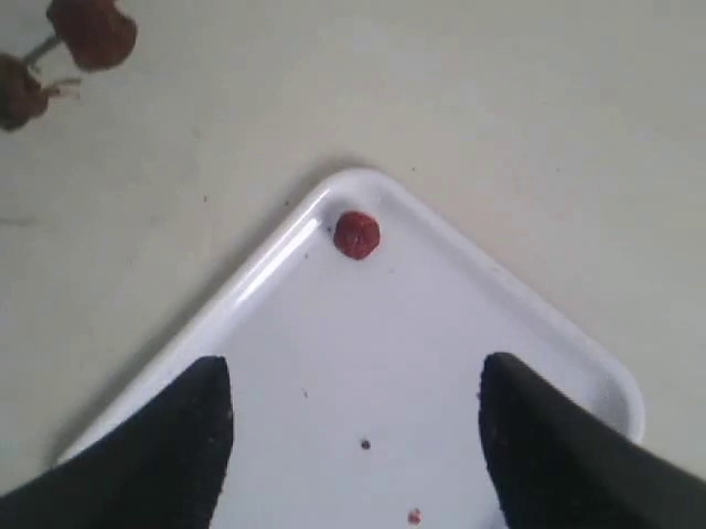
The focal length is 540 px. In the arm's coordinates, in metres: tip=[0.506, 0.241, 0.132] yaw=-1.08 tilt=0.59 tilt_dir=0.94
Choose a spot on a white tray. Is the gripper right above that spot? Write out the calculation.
White tray: at (344, 349)
Going straight down, the gripper lands at: (436, 363)
Offset right in the picture ≈ -0.046 m
Offset up in the picture ≈ 0.005 m
Picture right, in the arm's axes = (cos(yaw), sin(yaw)) = (cos(-1.08), sin(-1.08)) = (0.471, -0.882)
Picture up, in the arm's axes = (-sin(yaw), cos(yaw)) = (0.882, 0.471)
Move = offset right × picture right + offset up × picture up = -0.046 × (0.471, -0.882) + 0.005 × (0.882, 0.471) = (-0.017, 0.043) m
Target = tip + move = (0.506, 0.241) + (-0.017, 0.043) = (0.489, 0.284) m
Length of the move = √((-0.017)² + 0.043²) = 0.046 m
Lined up (within 0.02 m)? 0.046 ≥ 0.02, so no
